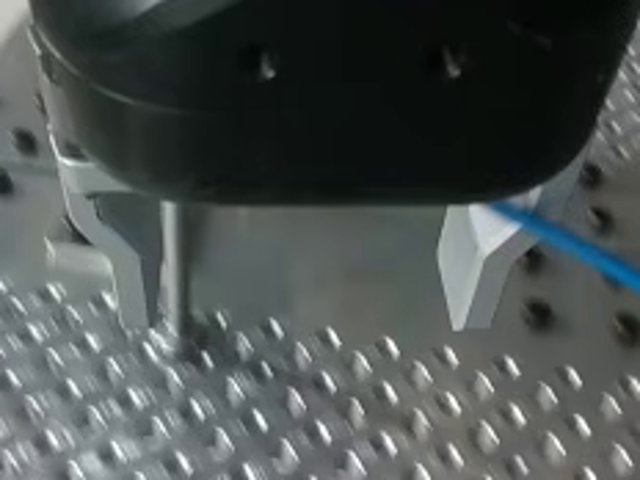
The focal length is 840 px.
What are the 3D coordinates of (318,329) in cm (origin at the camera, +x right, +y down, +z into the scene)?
(-0.1, 3.2, 29.5)

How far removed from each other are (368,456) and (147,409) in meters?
0.070

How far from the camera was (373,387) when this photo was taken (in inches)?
10.96

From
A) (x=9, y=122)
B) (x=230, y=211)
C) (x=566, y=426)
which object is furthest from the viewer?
(x=9, y=122)

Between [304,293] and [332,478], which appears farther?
[304,293]

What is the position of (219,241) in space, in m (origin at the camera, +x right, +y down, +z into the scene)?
(-0.039, 0.001, 0.324)

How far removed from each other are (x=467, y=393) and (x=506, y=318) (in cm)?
4.0

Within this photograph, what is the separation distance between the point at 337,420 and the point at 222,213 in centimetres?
10.7

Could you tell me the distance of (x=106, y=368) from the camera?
27.3 centimetres

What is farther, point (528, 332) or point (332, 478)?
point (528, 332)

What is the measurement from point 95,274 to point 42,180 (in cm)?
6.2

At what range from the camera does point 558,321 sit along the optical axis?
310 mm

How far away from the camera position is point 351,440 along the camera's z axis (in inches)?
10.30

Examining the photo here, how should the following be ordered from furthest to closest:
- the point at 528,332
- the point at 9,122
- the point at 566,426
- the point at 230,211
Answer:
the point at 9,122 > the point at 230,211 > the point at 528,332 > the point at 566,426

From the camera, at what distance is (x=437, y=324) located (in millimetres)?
303

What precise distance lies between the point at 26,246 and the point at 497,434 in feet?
0.601

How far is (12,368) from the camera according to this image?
26.9 cm

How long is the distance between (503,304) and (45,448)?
16.8cm

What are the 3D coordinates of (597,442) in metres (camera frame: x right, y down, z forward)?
(0.086, 0.063, 0.272)

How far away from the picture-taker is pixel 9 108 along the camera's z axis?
0.378m

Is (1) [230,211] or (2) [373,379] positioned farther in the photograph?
(1) [230,211]

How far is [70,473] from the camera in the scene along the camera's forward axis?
24.2 centimetres

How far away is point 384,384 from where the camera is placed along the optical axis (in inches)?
11.01
